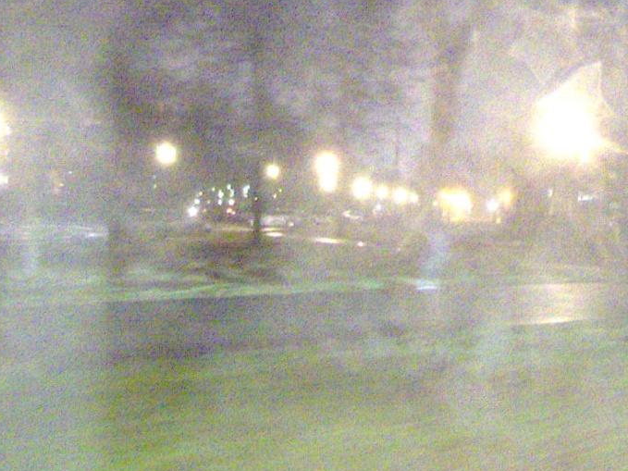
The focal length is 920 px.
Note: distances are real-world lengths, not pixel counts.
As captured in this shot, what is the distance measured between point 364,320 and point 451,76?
34.4 feet

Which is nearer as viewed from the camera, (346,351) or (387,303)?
(346,351)

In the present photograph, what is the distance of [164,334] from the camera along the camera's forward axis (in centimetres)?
983

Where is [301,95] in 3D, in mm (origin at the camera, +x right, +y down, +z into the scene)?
(-319, -3574, 24311)

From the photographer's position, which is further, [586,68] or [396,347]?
[586,68]

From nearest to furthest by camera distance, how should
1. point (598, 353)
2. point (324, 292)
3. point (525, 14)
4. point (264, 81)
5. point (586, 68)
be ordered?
point (525, 14) → point (598, 353) → point (324, 292) → point (586, 68) → point (264, 81)

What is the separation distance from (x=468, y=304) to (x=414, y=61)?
1473 cm

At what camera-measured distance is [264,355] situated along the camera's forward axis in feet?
28.1

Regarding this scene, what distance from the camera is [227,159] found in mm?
30563

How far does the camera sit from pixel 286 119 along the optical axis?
28.0 meters

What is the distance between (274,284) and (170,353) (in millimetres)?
5764

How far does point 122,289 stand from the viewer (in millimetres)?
13264

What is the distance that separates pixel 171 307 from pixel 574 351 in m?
4.96

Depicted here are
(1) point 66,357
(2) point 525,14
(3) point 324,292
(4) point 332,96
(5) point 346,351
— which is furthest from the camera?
(4) point 332,96

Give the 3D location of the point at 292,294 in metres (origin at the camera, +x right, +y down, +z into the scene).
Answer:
(-0.31, 0.85, 13.78)

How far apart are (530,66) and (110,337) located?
16.0 ft

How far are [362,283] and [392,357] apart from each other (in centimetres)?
696

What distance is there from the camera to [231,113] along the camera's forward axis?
28053 mm

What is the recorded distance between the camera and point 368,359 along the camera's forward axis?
27.4 feet

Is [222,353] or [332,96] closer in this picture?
[222,353]

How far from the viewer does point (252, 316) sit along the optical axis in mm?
11216

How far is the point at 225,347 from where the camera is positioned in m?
9.21

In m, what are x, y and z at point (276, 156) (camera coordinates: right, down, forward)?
(-1.12, -2.25, 27.01)
